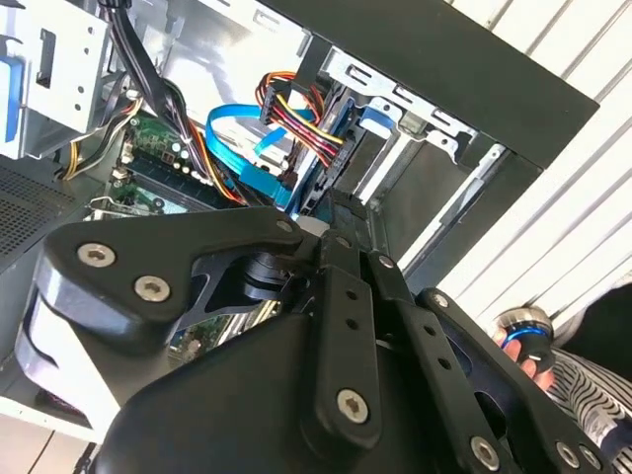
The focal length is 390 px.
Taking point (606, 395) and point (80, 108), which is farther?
point (606, 395)

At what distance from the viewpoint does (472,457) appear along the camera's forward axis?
6.6 centimetres

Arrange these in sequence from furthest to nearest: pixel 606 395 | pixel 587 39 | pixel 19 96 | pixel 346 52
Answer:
pixel 606 395 → pixel 587 39 → pixel 19 96 → pixel 346 52

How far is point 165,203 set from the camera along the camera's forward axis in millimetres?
404

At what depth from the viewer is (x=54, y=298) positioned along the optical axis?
2.72 inches

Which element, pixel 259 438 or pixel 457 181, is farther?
pixel 457 181

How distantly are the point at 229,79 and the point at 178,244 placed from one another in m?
0.299

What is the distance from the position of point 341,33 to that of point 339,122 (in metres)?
0.055

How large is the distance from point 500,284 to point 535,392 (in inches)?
15.27

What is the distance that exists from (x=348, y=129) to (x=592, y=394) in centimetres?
69.4

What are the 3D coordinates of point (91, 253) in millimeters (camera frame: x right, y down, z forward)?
(-42, 4, 74)

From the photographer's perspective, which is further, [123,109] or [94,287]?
[123,109]

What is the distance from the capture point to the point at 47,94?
0.657 ft

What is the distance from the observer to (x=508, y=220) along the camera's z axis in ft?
1.334

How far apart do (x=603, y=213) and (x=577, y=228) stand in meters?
0.027

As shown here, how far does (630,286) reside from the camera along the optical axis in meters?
0.669

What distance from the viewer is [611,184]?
376 mm

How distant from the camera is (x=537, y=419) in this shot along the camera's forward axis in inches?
3.52

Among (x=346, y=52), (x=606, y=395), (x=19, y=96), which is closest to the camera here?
(x=346, y=52)

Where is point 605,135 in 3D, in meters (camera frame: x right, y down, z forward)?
(0.266, -0.090, 0.353)

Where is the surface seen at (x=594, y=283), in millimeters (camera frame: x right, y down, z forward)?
(319, 57, 440)

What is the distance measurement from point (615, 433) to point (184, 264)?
0.791 m

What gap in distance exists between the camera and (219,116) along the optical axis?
0.697 feet
